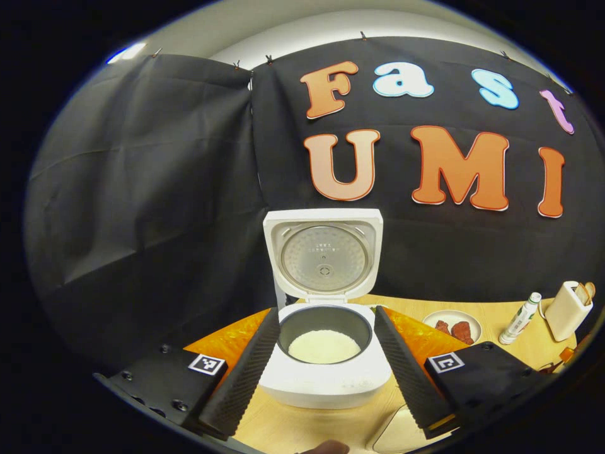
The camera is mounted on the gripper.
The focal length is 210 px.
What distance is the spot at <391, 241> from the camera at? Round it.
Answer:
65cm from the camera.
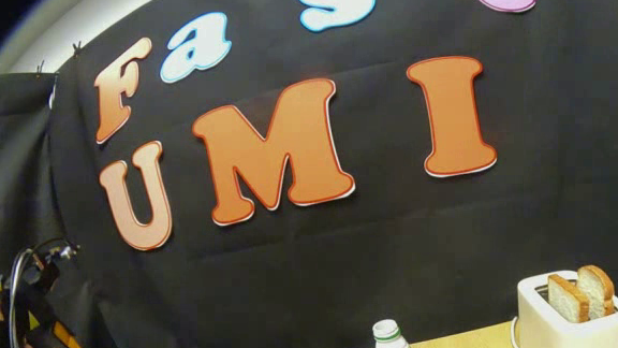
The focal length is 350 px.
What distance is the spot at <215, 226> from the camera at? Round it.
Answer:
86cm from the camera.
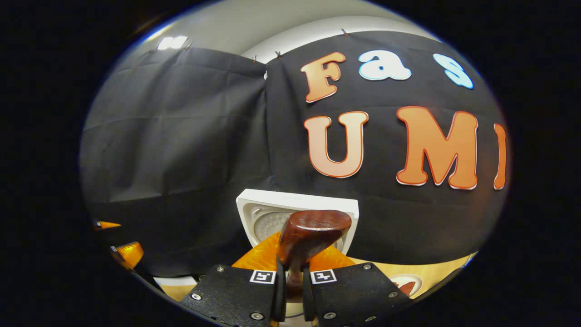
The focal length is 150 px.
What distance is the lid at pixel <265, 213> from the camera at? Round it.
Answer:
28cm from the camera.
